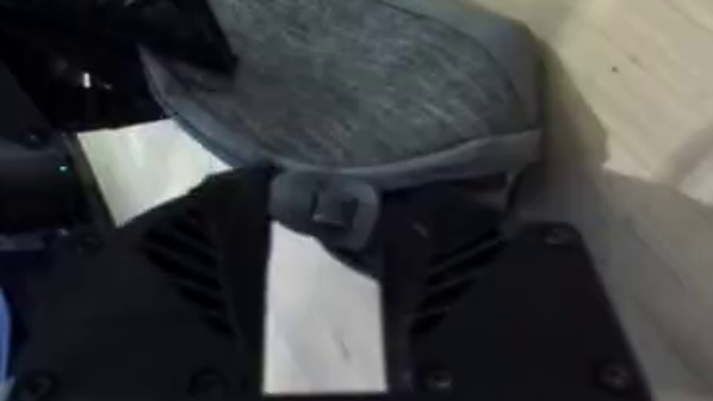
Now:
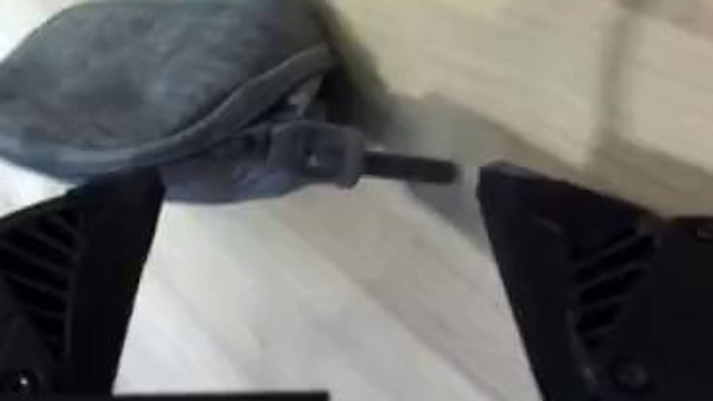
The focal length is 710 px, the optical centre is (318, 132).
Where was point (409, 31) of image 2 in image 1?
out of view
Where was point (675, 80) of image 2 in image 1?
out of view
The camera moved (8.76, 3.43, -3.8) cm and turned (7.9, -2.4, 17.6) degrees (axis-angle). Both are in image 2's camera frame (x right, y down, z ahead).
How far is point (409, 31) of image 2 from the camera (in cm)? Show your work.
Match in image 1: out of view, so can't triangulate
Depth by eye ≈ 22.0 cm
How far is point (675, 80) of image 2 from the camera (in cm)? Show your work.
Match in image 1: out of view, so can't triangulate
Depth by eye ≈ 16.0 cm
